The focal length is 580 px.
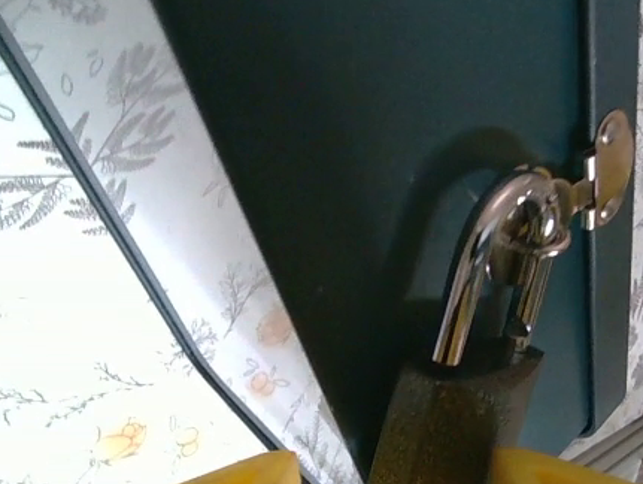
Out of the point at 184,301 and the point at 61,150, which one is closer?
the point at 61,150

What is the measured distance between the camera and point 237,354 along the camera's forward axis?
0.230 metres

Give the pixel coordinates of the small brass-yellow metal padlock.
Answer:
(448, 448)

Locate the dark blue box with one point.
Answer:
(397, 53)

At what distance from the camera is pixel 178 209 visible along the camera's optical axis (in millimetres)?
197

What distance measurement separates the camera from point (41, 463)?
19.4 cm

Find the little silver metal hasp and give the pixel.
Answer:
(601, 180)

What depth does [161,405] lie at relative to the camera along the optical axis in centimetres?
21.6

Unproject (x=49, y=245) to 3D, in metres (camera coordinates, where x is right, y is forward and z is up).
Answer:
(-0.078, 0.176, -0.001)

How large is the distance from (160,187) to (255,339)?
0.074 m

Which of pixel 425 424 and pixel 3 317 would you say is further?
pixel 3 317

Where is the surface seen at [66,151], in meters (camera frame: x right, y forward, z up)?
(-0.071, 0.171, 0.025)

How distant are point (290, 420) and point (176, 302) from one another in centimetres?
8.6

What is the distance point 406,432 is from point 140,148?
5.25 inches

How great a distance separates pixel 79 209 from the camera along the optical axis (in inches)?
7.03

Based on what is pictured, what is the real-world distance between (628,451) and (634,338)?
6.96 inches

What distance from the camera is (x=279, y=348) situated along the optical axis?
9.54 inches

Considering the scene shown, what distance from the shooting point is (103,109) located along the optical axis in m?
0.174

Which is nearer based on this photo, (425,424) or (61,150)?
(425,424)

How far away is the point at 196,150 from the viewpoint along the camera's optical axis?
0.194 metres
